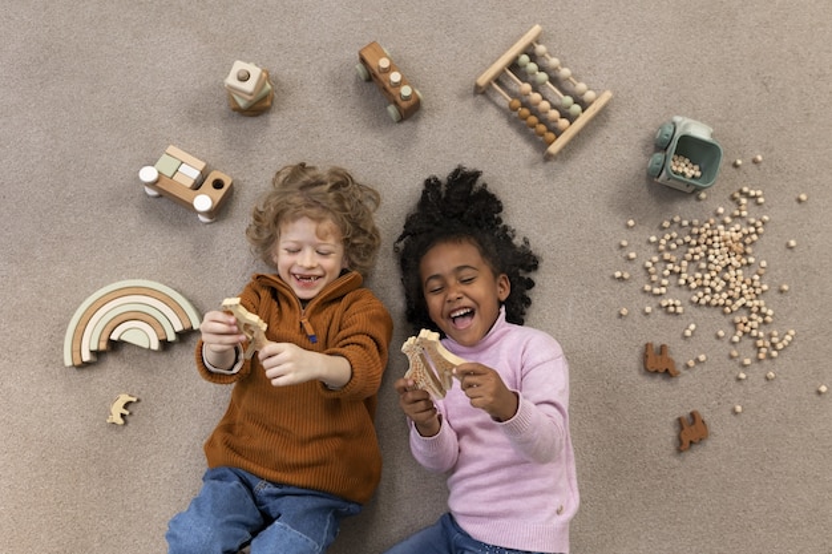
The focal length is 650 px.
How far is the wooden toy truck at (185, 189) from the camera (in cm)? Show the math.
Edges: (144, 166), (225, 206)
True size ~ 18.6 cm
Size in the image = sqrt((225 - 144)**2 + (206 - 166)**2) = 90 px
Depth = focal length * true size / size in the image = 650 * 18.6 / 90 = 134.3 cm
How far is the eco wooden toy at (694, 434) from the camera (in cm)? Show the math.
Edges: (691, 411), (690, 448)
True size ~ 7.2 cm
Size in the image = sqrt((691 - 690)**2 + (448 - 411)**2) = 37 px
Depth = focal length * true size / size in the image = 650 * 7.2 / 37 = 126.5 cm
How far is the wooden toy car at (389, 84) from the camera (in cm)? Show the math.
Edges: (360, 48), (412, 115)
True size ~ 17.4 cm
Size in the image = sqrt((412 - 360)**2 + (115 - 48)**2) = 85 px
Depth = focal length * true size / size in the image = 650 * 17.4 / 85 = 133.1 cm
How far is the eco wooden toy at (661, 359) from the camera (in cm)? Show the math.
Edges: (642, 363), (676, 363)
True size ~ 6.7 cm
Size in the image = 676 - 642 = 34 px
Depth = focal length * true size / size in the image = 650 * 6.7 / 34 = 128.1 cm
